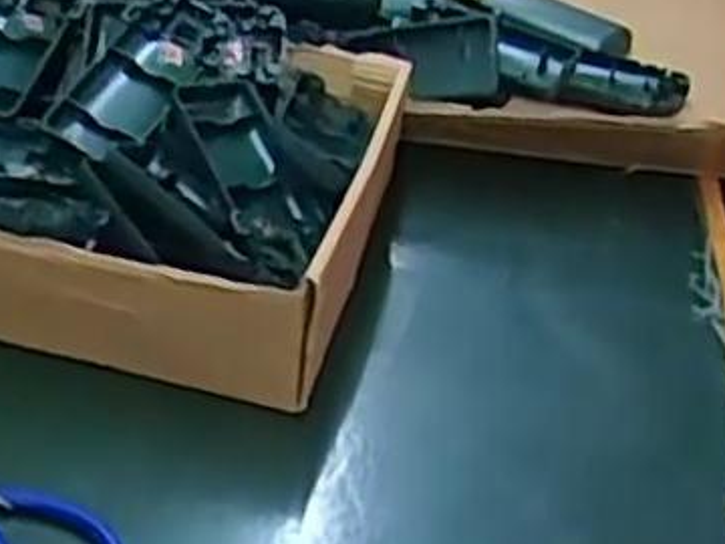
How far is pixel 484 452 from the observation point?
0.500 metres

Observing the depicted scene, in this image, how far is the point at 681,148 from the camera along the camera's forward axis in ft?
2.031

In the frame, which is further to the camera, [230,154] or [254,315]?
[230,154]

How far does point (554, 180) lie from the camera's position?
0.649 metres

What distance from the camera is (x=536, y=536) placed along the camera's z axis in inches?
18.34

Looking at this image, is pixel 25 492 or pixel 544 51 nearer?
pixel 25 492

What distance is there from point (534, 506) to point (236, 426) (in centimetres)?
12.0

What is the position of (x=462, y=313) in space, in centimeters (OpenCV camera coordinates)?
(4.5, 1.8, 56.4)

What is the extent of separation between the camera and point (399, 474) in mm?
486

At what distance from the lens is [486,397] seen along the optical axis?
20.51 inches

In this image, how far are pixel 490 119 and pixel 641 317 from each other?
12.0 centimetres

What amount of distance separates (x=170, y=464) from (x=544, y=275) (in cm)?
20.2

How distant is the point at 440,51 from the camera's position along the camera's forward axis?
62.4 centimetres

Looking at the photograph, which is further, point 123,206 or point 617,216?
point 617,216

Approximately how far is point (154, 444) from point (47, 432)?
4.1 cm

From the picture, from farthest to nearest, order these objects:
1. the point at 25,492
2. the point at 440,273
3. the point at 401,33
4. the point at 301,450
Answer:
the point at 401,33 → the point at 440,273 → the point at 301,450 → the point at 25,492

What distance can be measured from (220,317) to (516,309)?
6.14 inches

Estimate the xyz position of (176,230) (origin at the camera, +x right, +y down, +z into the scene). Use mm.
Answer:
(-74, -16, 488)

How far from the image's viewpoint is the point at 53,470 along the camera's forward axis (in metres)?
0.463

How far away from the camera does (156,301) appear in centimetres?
46.9

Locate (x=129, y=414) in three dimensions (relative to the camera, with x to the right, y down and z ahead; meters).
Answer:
(-0.093, 0.057, 0.497)

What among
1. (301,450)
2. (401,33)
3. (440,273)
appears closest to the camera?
(301,450)

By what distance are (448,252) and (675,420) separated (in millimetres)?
134
